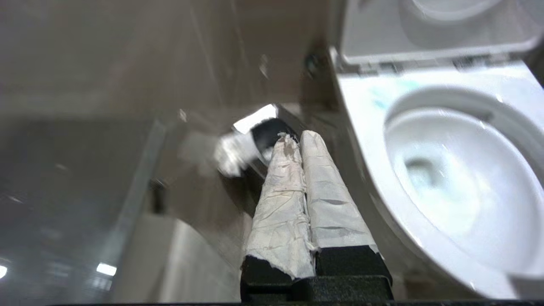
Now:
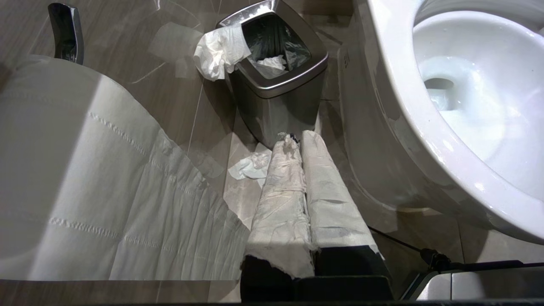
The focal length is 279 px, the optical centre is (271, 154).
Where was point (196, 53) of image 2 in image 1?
[216, 157]
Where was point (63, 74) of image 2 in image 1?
[156, 222]
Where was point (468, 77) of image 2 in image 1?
[443, 157]
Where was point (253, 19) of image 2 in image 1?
[260, 124]
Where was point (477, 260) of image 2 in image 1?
out of view
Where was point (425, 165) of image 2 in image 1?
[407, 245]
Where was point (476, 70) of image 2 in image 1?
[448, 152]
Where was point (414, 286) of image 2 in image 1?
out of view
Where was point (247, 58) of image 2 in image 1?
[256, 155]
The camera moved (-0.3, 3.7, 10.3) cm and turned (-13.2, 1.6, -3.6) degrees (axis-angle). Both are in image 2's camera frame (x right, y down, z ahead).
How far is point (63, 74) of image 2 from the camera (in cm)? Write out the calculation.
Same point in image 1: (156, 222)
Lens distortion: small
Corrected for the turn = (156, 222) rotated by (13.2, -1.6, 3.6) degrees = (148, 149)
Parallax in x = 148 − 63 = 85 px
Pixels from centre = 148 − 271 = -123 px
Depth = (focal length × move right − pixels from centre × move ahead) ÷ parallax = (279 × (-0.3) − (-123) × 10.3) ÷ 85 = (-83.7 − (-1266.9)) ÷ 85 = 1183.2 ÷ 85 = 13.9 cm
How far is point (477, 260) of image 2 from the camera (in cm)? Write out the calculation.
Same point in image 1: out of view, so can't triangulate
Estimated depth ≈ 65.3 cm
